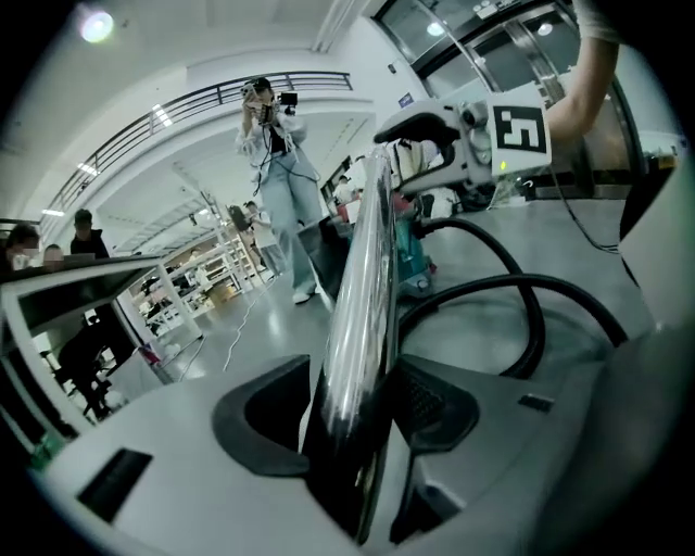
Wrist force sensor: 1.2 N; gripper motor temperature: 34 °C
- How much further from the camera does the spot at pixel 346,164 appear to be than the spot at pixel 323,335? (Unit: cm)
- Close to 398.9 cm.
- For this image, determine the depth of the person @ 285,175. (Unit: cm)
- About 83.6 cm from the camera.
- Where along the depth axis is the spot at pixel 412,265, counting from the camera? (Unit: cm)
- Somewhere near 57.2 cm.
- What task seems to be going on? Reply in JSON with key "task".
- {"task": "holding a long shiny object between two grippers"}
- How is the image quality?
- Wide fisheye view, slightly soft, with dark corners
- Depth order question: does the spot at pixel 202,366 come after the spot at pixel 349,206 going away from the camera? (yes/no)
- yes
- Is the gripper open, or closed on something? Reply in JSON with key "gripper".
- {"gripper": "closed on something"}
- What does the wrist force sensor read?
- The wrist force sensor reads 1.2 N.
